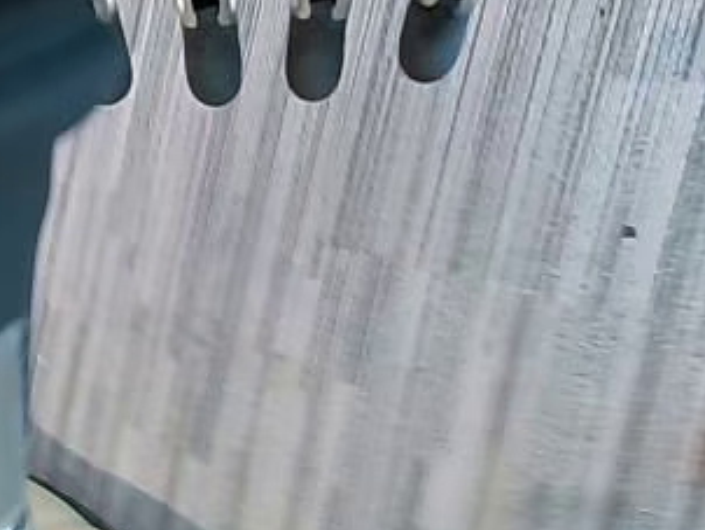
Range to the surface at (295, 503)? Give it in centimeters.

72.5 centimeters.

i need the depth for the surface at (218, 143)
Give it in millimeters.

767 millimeters.

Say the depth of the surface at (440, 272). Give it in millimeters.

682 millimeters.

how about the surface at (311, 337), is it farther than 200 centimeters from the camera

No.

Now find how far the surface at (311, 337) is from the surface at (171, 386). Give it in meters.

0.175 meters.

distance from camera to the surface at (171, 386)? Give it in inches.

30.7 inches.

